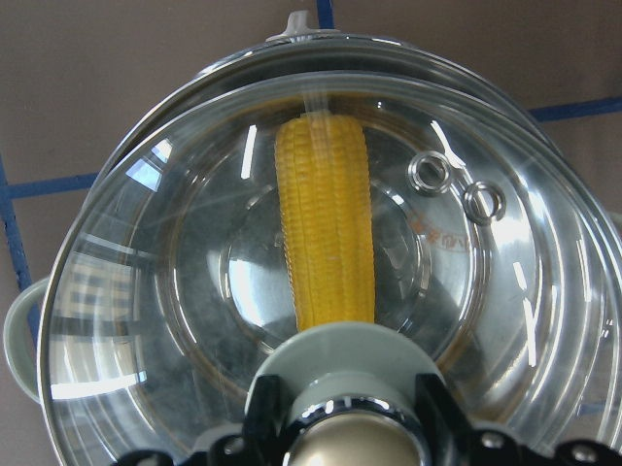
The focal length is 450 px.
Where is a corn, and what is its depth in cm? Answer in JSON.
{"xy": [321, 152], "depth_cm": 22.2}
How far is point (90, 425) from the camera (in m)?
0.196
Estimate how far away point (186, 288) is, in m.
0.271
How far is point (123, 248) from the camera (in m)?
0.206
